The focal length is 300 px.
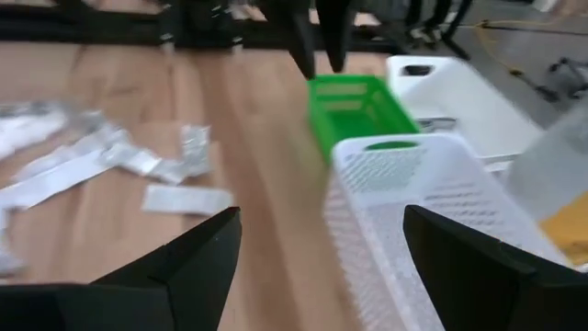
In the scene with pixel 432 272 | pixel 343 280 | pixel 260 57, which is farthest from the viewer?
pixel 260 57

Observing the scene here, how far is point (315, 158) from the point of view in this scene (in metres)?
0.373

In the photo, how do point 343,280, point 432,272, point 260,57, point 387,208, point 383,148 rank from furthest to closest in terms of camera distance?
1. point 260,57
2. point 387,208
3. point 383,148
4. point 343,280
5. point 432,272

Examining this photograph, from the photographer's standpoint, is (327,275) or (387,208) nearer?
(327,275)

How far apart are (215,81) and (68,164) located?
0.715 ft

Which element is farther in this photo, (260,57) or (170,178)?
(260,57)

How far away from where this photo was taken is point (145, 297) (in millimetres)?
50

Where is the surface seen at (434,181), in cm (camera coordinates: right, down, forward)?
(15.3, 1.8, 33.5)

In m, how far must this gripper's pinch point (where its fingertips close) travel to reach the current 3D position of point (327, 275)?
0.187

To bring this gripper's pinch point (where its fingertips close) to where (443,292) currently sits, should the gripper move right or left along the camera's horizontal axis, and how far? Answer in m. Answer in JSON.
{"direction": "right", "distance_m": 0.030}

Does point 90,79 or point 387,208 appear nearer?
point 387,208

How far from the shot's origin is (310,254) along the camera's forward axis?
0.940 ft

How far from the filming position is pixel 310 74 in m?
0.268

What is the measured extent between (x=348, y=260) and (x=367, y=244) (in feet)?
0.164

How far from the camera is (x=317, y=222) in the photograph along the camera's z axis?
0.312m

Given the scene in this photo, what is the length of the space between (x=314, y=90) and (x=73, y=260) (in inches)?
12.20

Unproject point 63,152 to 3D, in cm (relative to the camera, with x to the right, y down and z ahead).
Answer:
(-24.2, -1.4, 30.3)

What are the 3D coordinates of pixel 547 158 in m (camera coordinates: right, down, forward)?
(0.218, -0.006, 0.258)

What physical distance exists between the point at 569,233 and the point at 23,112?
0.526 meters

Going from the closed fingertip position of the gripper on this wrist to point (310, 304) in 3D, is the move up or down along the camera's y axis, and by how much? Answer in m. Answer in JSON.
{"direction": "down", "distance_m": 0.101}

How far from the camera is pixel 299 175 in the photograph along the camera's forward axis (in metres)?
0.350

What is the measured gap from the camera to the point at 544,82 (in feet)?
8.907

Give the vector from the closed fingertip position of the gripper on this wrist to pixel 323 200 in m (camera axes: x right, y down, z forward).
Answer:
(0.018, 0.021, 0.222)

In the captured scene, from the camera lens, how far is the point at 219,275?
0.083 meters

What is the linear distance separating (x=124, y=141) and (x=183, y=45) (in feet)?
0.730

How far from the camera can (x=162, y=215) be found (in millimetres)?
283

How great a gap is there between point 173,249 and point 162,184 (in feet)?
0.850
